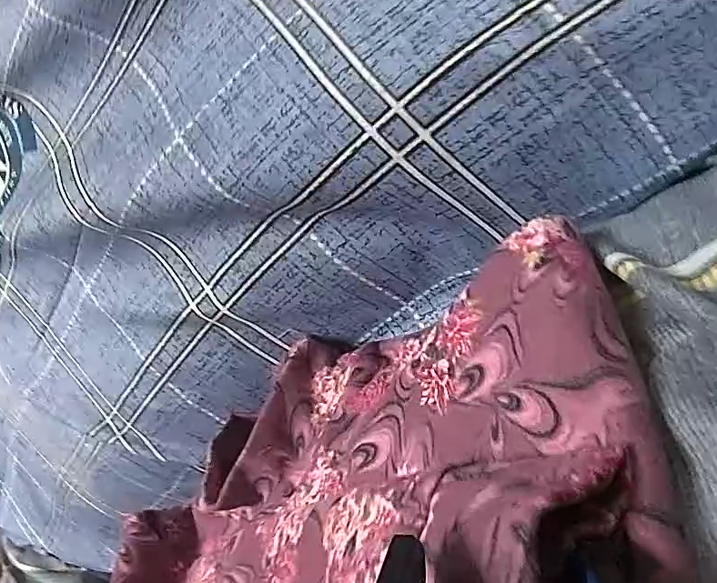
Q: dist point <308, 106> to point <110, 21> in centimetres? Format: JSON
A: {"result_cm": 13.7}
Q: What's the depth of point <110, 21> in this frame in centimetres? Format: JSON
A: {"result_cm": 26.0}
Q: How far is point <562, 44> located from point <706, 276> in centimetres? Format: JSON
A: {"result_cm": 10.2}
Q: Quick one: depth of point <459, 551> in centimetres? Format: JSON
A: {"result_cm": 11.4}
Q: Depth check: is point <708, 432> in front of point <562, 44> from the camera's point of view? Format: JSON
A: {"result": true}
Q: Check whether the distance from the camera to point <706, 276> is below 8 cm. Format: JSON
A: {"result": false}
